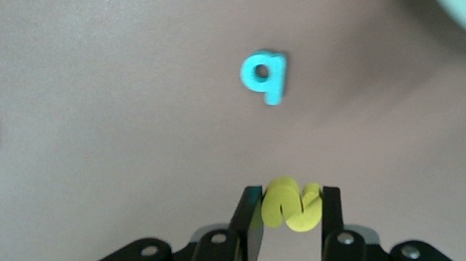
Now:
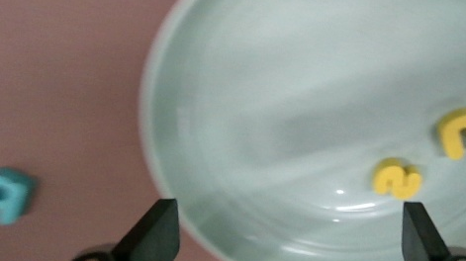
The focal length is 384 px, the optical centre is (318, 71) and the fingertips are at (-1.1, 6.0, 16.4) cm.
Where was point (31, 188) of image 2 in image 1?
[286, 63]
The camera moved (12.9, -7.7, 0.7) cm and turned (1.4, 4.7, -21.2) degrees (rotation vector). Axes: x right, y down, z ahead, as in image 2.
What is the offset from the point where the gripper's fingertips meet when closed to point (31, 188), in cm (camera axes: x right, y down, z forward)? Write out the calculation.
Same point in image 1: (286, 63)
Lens distortion: small
Corrected for the turn = (286, 63) rotated by (-1.4, -4.7, 21.2) degrees = (258, 55)
Disparity in x = 258 − 31 = 227 px
Pixels from centre = 258 − 318 = -60 px
Depth = (focal length × move right − pixels from centre × move ahead) ÷ disparity = (384 × 12.9 − (-60) × 0.7) ÷ 227 = (4953.6 − (-42)) ÷ 227 = 4995.6 ÷ 227 = 22.0 cm
Right of the camera ≈ -16.7 cm
Down from the camera ≈ 6.8 cm
Offset = (right, down, depth) − fingertips = (-16.7, 6.8, 22.0) − (-1.1, 6.0, 16.4) = (-15.6, 0.8, 5.6) cm
Is that point where the fingertips would close? no
